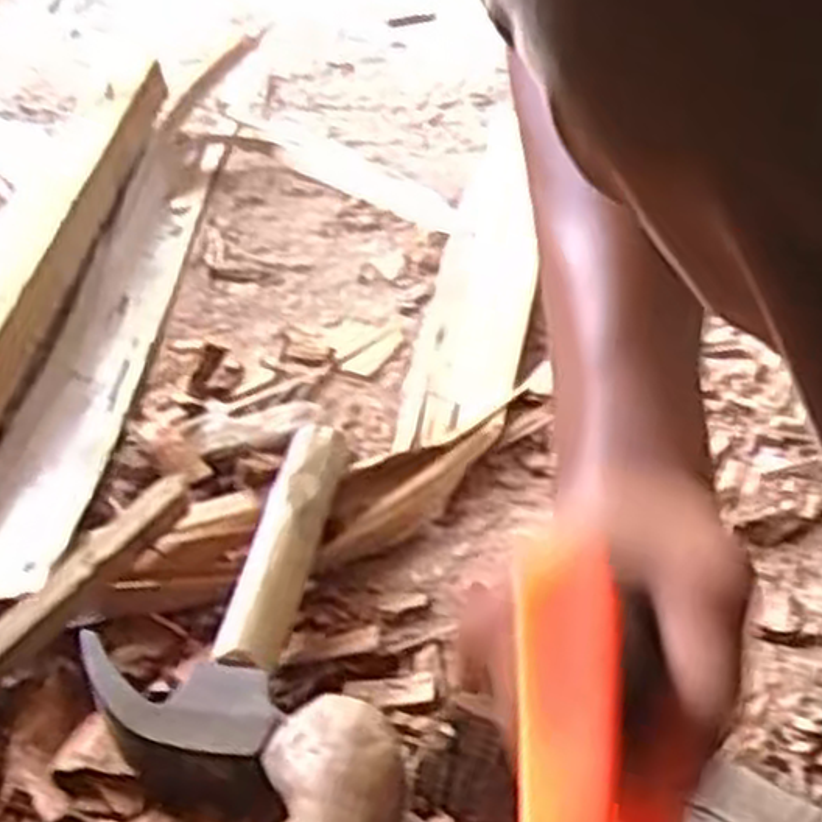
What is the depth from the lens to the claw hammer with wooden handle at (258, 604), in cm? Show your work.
Edges: (308, 423), (220, 757)
Physical size across the view ≈ 16.5 cm
Size in the image = √((308 − 220)² + (757 − 423)²) = 345 px
Focal length ≈ 1200 px
Distance from the camera = focal length × physical size / size in the image = 1200 × 16.5 / 345 = 57.4 cm
